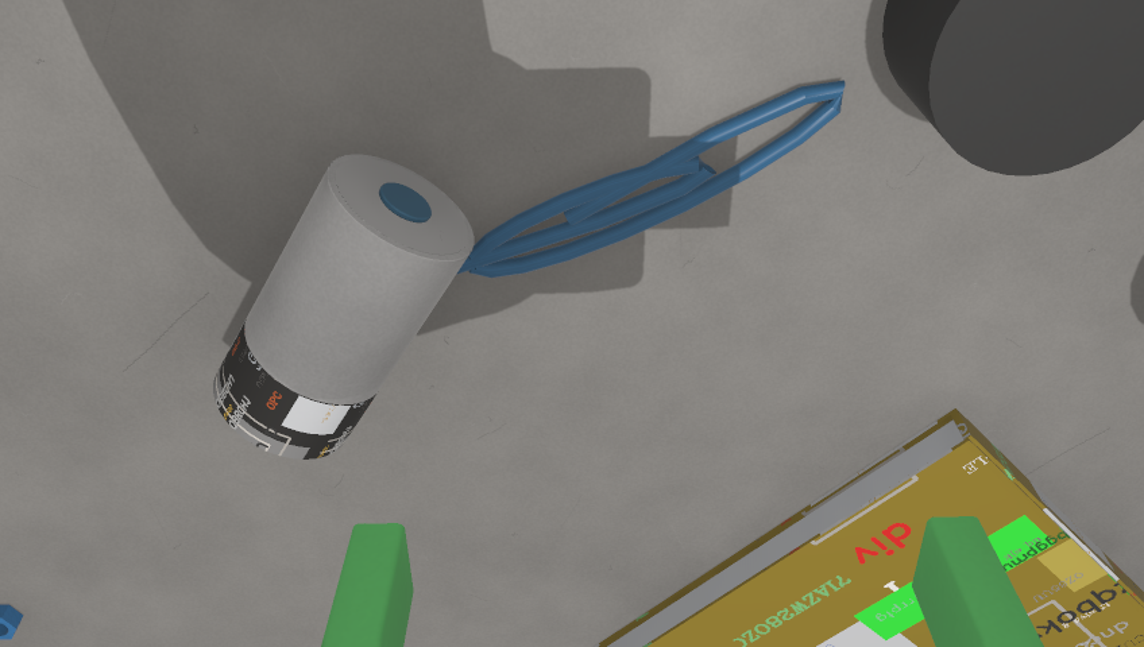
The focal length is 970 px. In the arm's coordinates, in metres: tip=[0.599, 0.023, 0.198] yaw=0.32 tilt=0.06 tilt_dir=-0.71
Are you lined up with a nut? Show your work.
Nut: pixel (8, 622)
Spot straight below the gripper: (605, 155)
Gap right in the image ≈ -0.173 m
Gap up in the image ≈ -0.138 m
Image right, in the arm's axes = (cos(yaw), sin(yaw)) = (cos(0.32), sin(0.32)) = (0.949, 0.315)
Image up, in the arm's axes = (-sin(yaw), cos(yaw)) = (-0.315, 0.949)
Move = gap right × image right + gap up × image up = -0.173 × (0.949, 0.315) + (-0.138) × (-0.315, 0.949) = (-0.121, -0.185) m
Goal = tip + move = (0.599, 0.023) + (-0.121, -0.185) = (0.478, -0.162) m
Length of the move = √((-0.121)² + (-0.185)²) = 0.221 m
Lined up (within 0.02 m)? 0.221 ≥ 0.02, so no
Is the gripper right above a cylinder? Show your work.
Cylinder: pixel (1021, 76)
Spot straight below the gripper: (605, 155)
Gap right in the image ≈ 0.073 m
Gap up in the image ≈ 0.025 m
Image right, in the arm's axes = (cos(yaw), sin(yaw)) = (cos(0.32), sin(0.32)) = (0.949, 0.315)
Image up, in the arm's axes = (-sin(yaw), cos(yaw)) = (-0.315, 0.949)
Move = gap right × image right + gap up × image up = 0.073 × (0.949, 0.315) + 0.025 × (-0.315, 0.949) = (0.061, 0.047) m
Goal = tip + move = (0.599, 0.023) + (0.061, 0.047) = (0.660, 0.070) m
Length of the move = √(0.061² + 0.047²) = 0.077 m
Lined up (within 0.02 m)? 0.077 ≥ 0.02, so no
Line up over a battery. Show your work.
Battery: pixel (340, 306)
Spot straight below the gripper: (605, 155)
Gap right in the image ≈ -0.054 m
Gap up in the image ≈ -0.016 m
Image right, in the arm's axes = (cos(yaw), sin(yaw)) = (cos(0.32), sin(0.32)) = (0.949, 0.315)
Image up, in the arm's axes = (-sin(yaw), cos(yaw)) = (-0.315, 0.949)
Move = gap right × image right + gap up × image up = -0.054 × (0.949, 0.315) + (-0.016) × (-0.315, 0.949) = (-0.046, -0.032) m
Goal = tip + move = (0.599, 0.023) + (-0.046, -0.032) = (0.553, -0.009) m
Length of the move = √((-0.046)² + (-0.032)²) = 0.056 m
Lined up already (within 0.02 m)? 0.056 ≥ 0.02, so no
